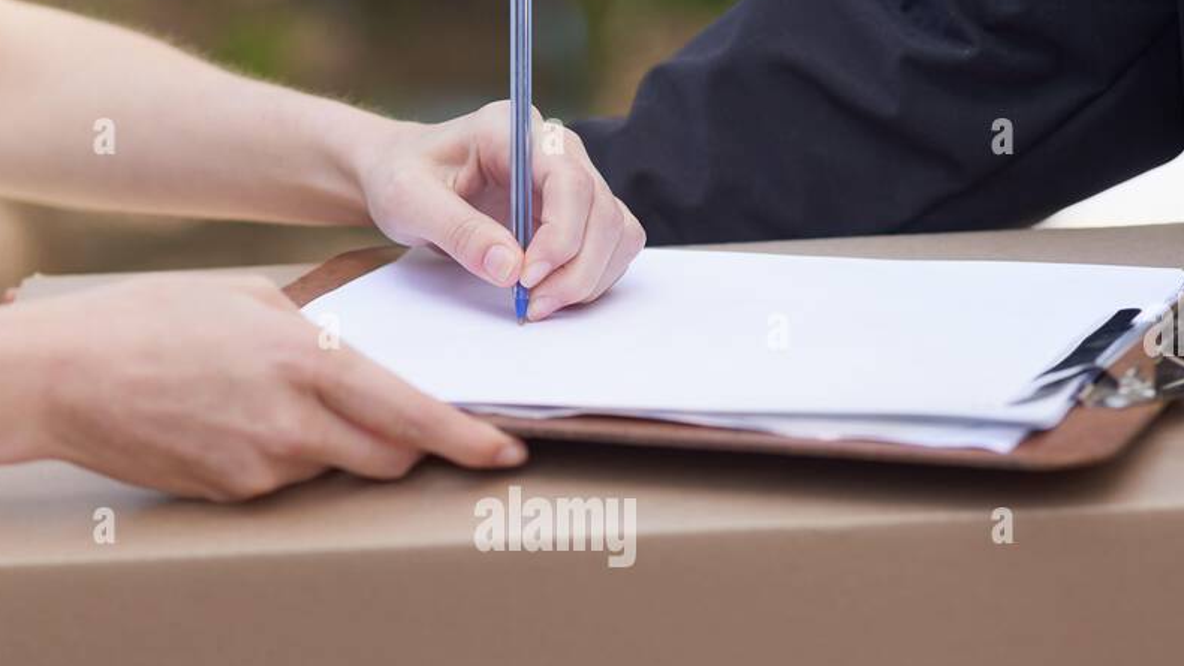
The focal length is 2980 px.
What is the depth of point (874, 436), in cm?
92.2
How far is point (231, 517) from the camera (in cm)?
94.7
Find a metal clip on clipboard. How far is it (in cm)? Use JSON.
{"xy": [1160, 370], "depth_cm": 97.5}
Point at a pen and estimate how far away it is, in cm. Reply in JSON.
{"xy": [521, 92], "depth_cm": 104.8}
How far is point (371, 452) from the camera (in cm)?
95.5
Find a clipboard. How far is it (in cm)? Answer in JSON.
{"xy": [1033, 455], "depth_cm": 90.2}
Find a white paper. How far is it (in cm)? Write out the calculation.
Location: (750, 334)
Edge pixels: (315, 319), (1178, 288)
Size in pixels = √((1178 − 315)² + (319 − 288)²) = 864 px
Actual size ≈ 29.9 cm
Depth = focal length × actual size ÷ size in pixels = 2980 × 29.9 ÷ 864 = 103.1 cm
